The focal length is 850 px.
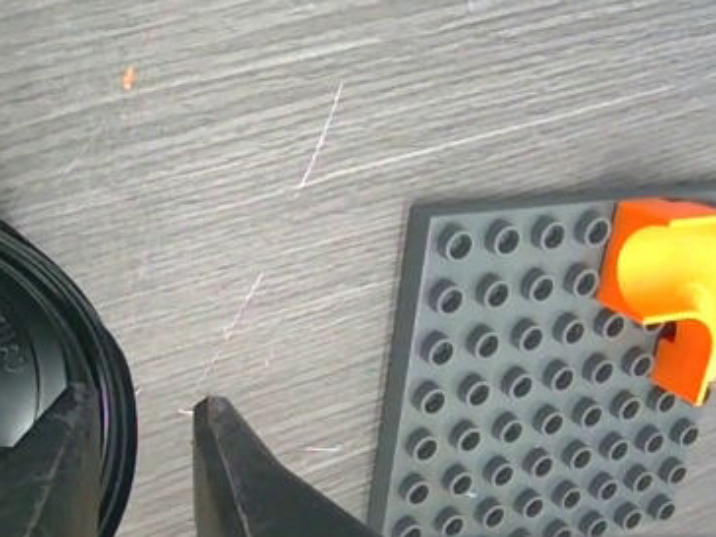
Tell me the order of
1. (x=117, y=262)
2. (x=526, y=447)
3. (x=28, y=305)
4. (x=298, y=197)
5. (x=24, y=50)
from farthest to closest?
(x=526, y=447), (x=298, y=197), (x=117, y=262), (x=24, y=50), (x=28, y=305)

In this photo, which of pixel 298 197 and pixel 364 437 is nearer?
pixel 298 197

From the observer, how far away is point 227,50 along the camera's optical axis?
0.659 feet

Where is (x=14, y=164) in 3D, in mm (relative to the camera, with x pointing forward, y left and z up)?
(182, 77, 24)

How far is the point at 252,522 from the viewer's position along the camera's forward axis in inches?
3.37

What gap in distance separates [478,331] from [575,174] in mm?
55

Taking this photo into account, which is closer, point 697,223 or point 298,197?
point 298,197

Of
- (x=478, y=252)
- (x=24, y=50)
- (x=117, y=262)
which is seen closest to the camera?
(x=24, y=50)

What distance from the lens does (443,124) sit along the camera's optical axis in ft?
0.79

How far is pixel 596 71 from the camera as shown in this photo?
10.33 inches

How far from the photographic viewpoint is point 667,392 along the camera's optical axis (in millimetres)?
310

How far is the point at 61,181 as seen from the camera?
190 millimetres

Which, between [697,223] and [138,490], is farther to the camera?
[697,223]

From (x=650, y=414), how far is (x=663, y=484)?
0.118 feet

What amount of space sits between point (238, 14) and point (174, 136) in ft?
0.10

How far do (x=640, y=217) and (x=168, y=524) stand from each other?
162 mm

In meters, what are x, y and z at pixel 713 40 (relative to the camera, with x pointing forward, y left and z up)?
(0.282, -0.101, 0.066)

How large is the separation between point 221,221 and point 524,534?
0.16m

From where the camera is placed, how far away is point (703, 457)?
36.0 cm

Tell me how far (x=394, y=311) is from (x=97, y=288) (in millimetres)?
90

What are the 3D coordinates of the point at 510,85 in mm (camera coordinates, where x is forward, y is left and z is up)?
(248, -39, 49)

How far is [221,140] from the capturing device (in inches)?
8.19

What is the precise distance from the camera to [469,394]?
0.867 ft
